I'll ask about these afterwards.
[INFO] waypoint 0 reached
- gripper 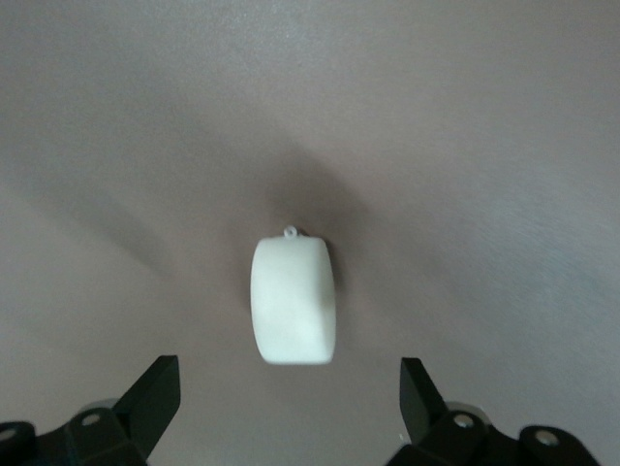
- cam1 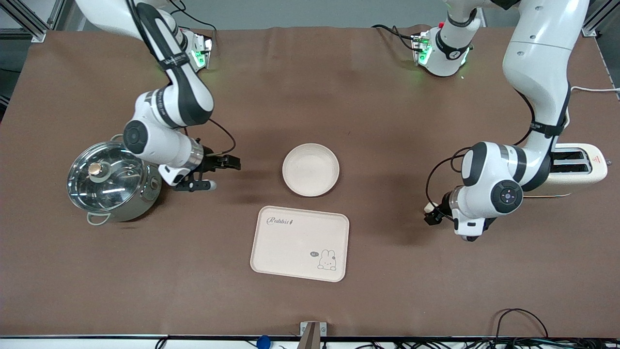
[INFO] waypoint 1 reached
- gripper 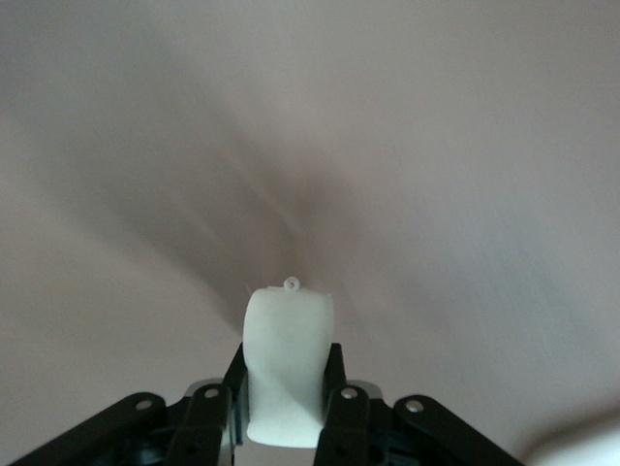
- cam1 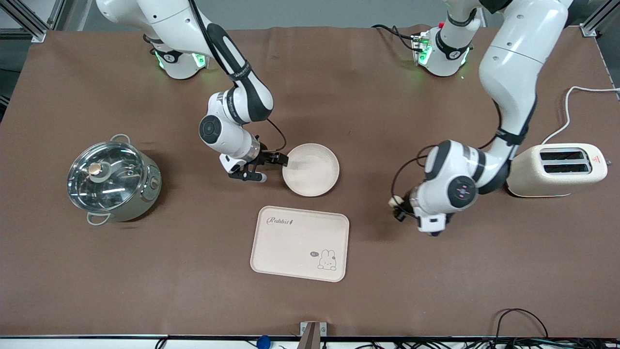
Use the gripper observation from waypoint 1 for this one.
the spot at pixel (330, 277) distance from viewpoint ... 187 mm
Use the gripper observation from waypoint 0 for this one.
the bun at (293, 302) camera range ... 168 mm
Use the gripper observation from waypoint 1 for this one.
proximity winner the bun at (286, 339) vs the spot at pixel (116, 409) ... the spot at pixel (116, 409)
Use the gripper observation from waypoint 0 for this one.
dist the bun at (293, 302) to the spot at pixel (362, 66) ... 106 mm
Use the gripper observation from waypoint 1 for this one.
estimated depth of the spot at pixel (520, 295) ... 185 mm
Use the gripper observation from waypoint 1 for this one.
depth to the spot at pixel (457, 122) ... 157 mm
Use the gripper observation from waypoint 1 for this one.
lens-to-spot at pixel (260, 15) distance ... 146 mm
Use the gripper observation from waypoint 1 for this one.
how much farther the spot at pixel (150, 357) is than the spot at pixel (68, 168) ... 38 mm
